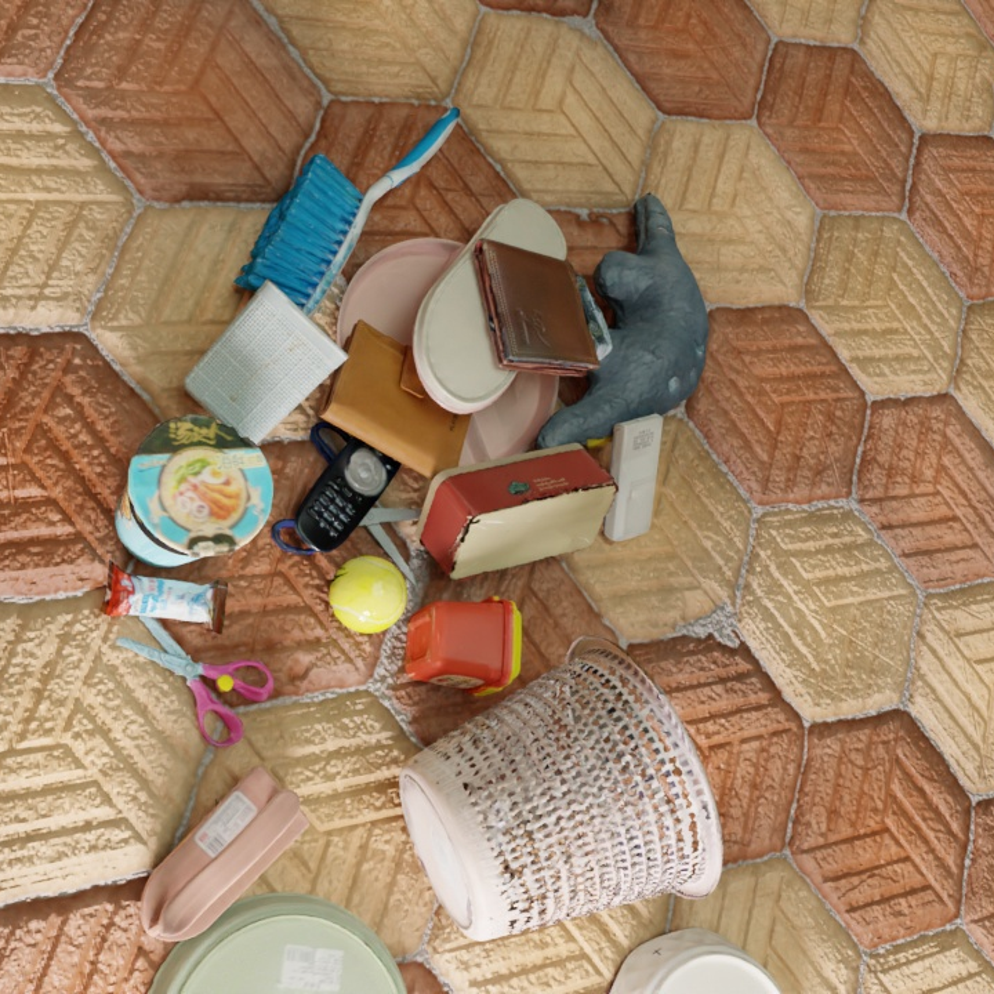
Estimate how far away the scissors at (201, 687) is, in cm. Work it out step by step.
Opposite edges: (140, 618), (243, 731)
Actual span parallel to the image plane ≈ 12.2 cm
Span in the image = √((243 - 140)² + (731 - 618)²) = 153 px
Focal length ≈ 1270 px
Depth = focal length · actual span / span in the image = 1270 · 12.2 / 153 = 101.3 cm
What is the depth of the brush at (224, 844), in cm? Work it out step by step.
Opposite edges: (289, 789), (147, 934)
Actual span parallel to the image plane ≈ 15.3 cm
Span in the image = √((289 - 147)² + (934 - 789)²) = 203 px
Depth = focal length · actual span / span in the image = 1270 · 15.3 / 203 = 95.7 cm
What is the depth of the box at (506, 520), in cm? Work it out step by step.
Opposite edges: (420, 531), (616, 488)
Actual span parallel to the image plane ≈ 17.8 cm
Span in the image = √((616 - 420)² + (531 - 488)²) = 201 px
Depth = focal length · actual span / span in the image = 1270 · 17.8 / 201 = 112.5 cm
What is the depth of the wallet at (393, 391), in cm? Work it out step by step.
Opposite edges: (336, 370), (464, 442)
Actual span parallel to the image plane ≈ 12.8 cm
Span in the image = √((464 - 336)² + (442 - 370)²) = 147 px
Depth = focal length · actual span / span in the image = 1270 · 12.8 / 147 = 110.6 cm
